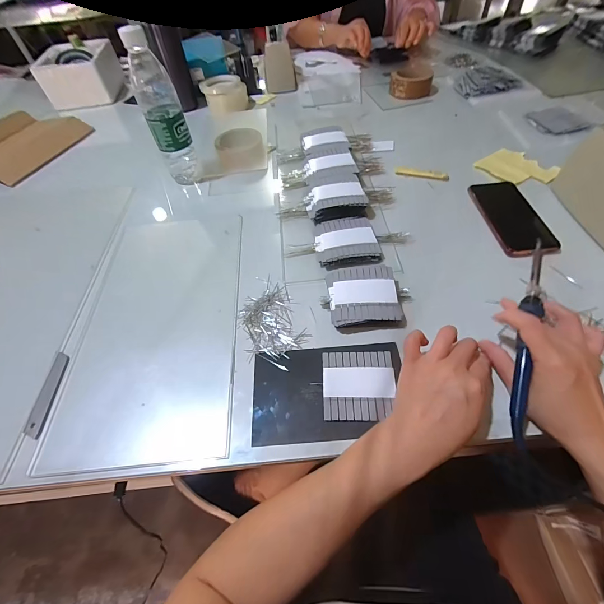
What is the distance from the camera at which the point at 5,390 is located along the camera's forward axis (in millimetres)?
1130

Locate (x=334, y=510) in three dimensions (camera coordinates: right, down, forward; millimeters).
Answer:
(28, 180, 271)

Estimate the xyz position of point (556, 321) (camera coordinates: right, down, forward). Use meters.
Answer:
(0.255, 0.019, 0.313)

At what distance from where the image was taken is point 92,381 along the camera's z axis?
0.411 meters

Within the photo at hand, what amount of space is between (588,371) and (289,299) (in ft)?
1.047

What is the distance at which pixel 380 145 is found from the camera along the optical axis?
0.629 metres

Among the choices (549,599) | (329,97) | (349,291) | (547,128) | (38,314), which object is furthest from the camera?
(38,314)

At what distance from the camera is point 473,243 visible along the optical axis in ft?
1.510

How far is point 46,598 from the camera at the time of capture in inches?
33.08

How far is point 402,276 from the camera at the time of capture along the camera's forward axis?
440 millimetres

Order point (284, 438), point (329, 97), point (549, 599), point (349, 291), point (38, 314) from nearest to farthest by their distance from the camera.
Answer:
point (284, 438) < point (349, 291) < point (549, 599) < point (329, 97) < point (38, 314)

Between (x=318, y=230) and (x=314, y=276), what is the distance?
8.5cm

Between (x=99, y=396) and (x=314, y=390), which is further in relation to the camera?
(x=99, y=396)

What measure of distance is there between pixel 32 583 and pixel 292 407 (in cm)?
108.0

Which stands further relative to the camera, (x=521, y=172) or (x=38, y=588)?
(x=38, y=588)

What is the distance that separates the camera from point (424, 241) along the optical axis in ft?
1.552

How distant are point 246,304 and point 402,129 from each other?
1.794 ft

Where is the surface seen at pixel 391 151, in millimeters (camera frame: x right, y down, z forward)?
(178, -300, 621)

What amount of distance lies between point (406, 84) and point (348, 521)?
33.64 inches

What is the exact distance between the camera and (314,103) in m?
0.754

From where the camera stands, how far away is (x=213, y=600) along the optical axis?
0.245 meters

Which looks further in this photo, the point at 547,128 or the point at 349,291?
the point at 547,128

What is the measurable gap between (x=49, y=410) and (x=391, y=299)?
1.373 ft
